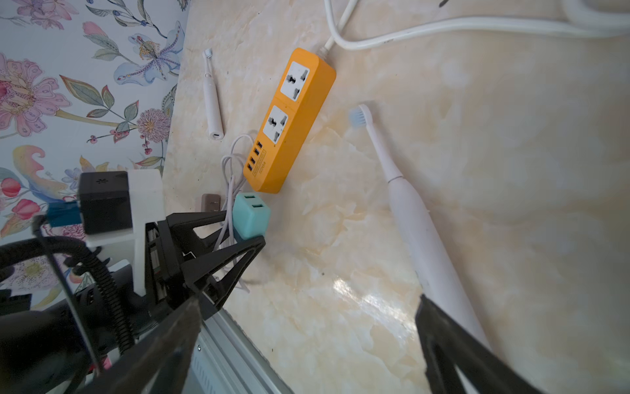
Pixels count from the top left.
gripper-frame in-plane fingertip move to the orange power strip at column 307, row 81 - left by 0.3 cm and up by 7.9 cm
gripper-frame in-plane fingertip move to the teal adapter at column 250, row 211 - left by 5.7 cm and down by 2.5 cm
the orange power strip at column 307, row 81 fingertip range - 19.7 cm
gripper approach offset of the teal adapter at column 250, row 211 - 11.8 cm
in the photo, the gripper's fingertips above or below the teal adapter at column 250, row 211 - below
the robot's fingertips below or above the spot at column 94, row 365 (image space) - above
